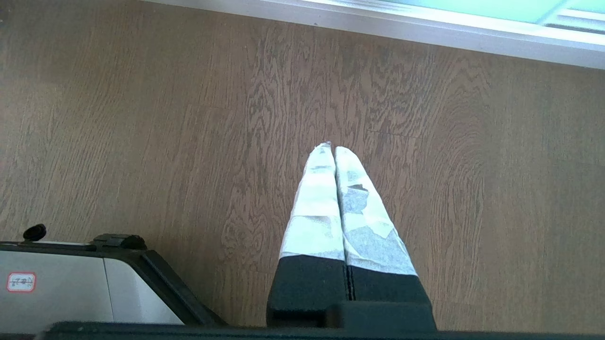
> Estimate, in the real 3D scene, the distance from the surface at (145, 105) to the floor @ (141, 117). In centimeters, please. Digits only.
2.9
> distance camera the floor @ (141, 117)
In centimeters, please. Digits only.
65.3
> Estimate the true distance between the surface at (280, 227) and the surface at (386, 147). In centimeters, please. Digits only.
28.3
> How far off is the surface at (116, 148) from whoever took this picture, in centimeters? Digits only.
64.5
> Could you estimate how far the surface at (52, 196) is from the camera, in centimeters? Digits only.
63.0
